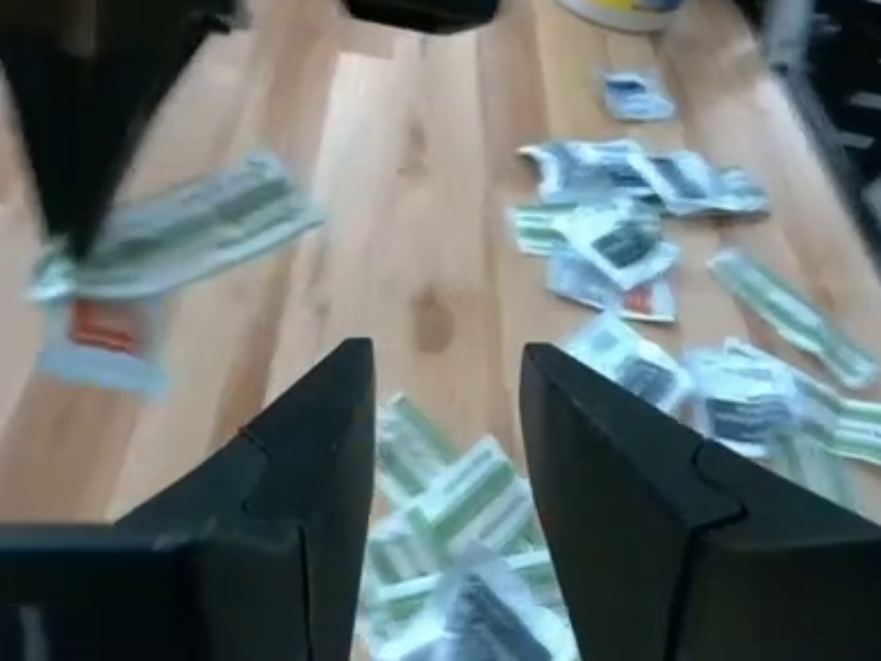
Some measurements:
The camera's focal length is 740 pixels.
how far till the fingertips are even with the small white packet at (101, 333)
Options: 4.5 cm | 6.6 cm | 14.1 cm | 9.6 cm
6.6 cm
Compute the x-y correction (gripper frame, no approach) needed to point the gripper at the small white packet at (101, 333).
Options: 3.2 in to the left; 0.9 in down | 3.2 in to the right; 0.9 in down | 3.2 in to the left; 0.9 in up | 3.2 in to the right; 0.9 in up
3.2 in to the left; 0.9 in down
